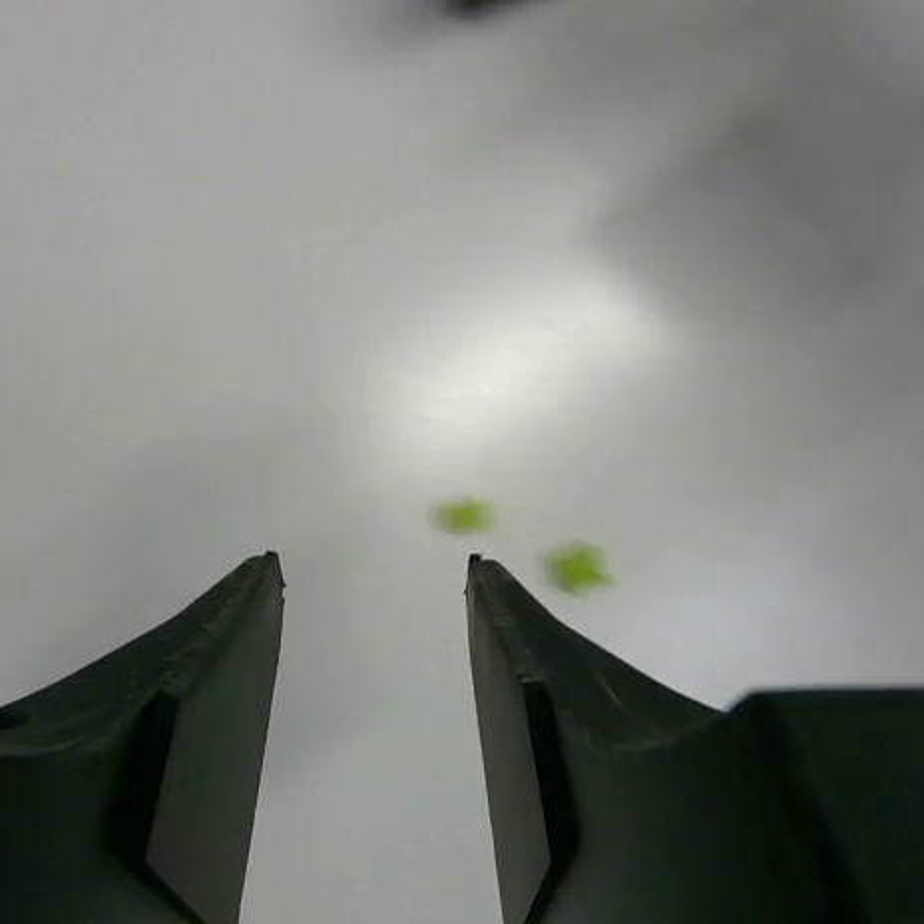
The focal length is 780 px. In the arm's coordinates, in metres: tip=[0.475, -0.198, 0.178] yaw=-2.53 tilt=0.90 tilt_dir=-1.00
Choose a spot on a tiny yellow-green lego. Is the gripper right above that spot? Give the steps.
Tiny yellow-green lego: pixel (578, 566)
Where the gripper would land: (363, 536)
Gap right in the image ≈ 0.088 m
Gap up in the image ≈ -0.013 m
Image right, in the arm's axes = (cos(yaw), sin(yaw)) = (cos(-2.53), sin(-2.53)) = (-0.819, -0.574)
Image up, in the arm's axes = (-sin(yaw), cos(yaw)) = (0.574, -0.819)
Move = gap right × image right + gap up × image up = 0.088 × (-0.819, -0.574) + (-0.013) × (0.574, -0.819) = (-0.080, -0.040) m
Target = tip + move = (0.475, -0.198) + (-0.080, -0.040) = (0.395, -0.238) m
Distance to move = √((-0.080)² + (-0.040)²) = 0.089 m
Lined up (within 0.02 m)? 0.089 ≥ 0.02, so no
